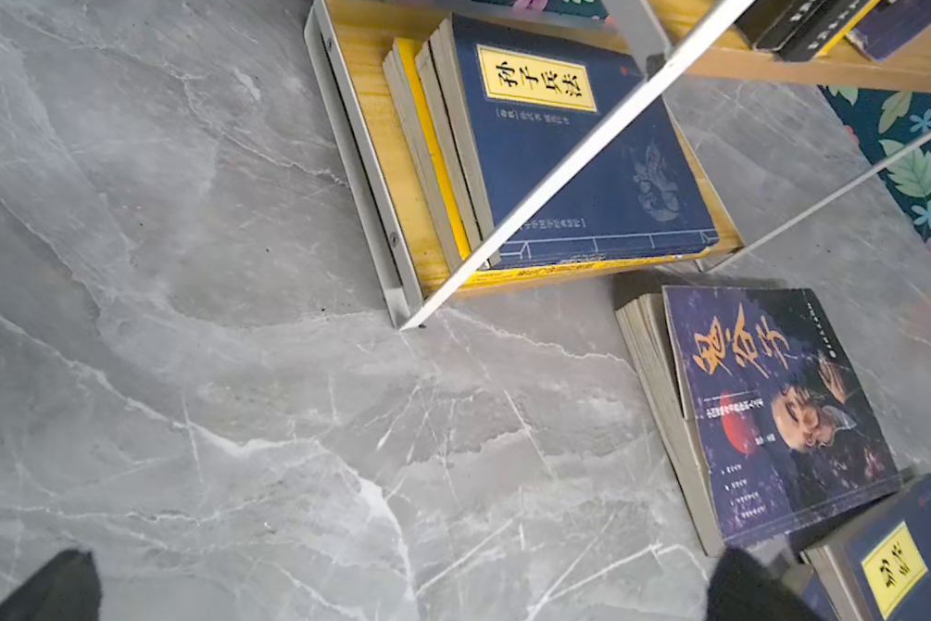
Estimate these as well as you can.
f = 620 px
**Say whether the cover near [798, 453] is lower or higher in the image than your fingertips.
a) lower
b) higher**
b

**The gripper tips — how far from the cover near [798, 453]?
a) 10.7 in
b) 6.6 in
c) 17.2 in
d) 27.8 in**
c

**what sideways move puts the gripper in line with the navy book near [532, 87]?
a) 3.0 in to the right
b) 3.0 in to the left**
a

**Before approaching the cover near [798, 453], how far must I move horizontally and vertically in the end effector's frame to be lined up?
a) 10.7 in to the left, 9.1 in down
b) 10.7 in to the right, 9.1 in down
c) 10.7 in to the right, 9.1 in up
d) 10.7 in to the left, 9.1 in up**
b

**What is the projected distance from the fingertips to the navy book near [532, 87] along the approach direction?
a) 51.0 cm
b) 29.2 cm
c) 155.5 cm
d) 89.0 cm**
b

